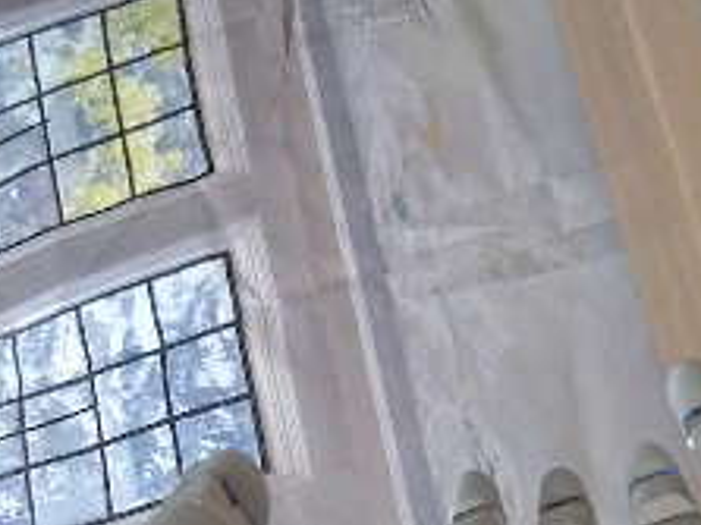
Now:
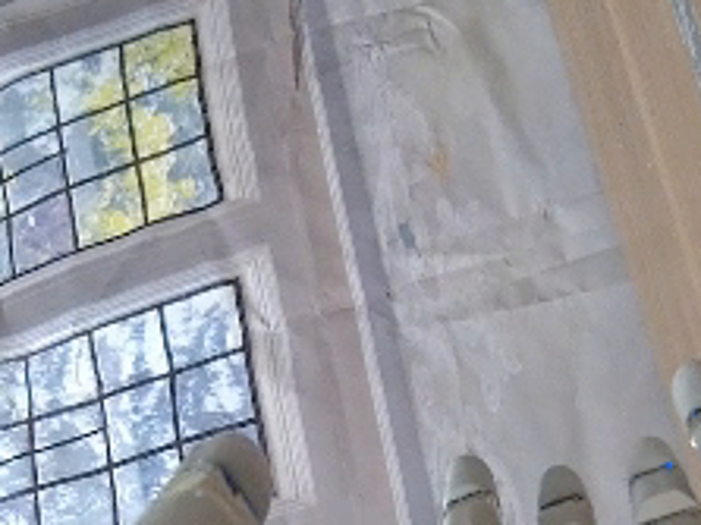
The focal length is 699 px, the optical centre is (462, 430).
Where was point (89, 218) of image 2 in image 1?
[74, 191]
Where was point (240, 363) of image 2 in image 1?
[232, 337]
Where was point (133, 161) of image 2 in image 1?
[118, 133]
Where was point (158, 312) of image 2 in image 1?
[147, 287]
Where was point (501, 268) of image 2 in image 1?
[497, 240]
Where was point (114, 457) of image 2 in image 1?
[105, 435]
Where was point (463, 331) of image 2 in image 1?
[459, 304]
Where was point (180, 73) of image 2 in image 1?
[166, 42]
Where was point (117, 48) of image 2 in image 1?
[100, 15]
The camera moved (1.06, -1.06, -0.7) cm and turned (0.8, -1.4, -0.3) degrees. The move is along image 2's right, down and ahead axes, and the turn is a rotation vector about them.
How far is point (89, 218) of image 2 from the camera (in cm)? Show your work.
In image 1: (74, 191)
Lens distortion: small, but non-square pixels can throw off triangulation
Depth ≈ 59.2 cm
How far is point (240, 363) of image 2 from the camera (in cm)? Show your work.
In image 1: (232, 337)
Lens distortion: small, but non-square pixels can throw off triangulation
Depth ≈ 54.9 cm
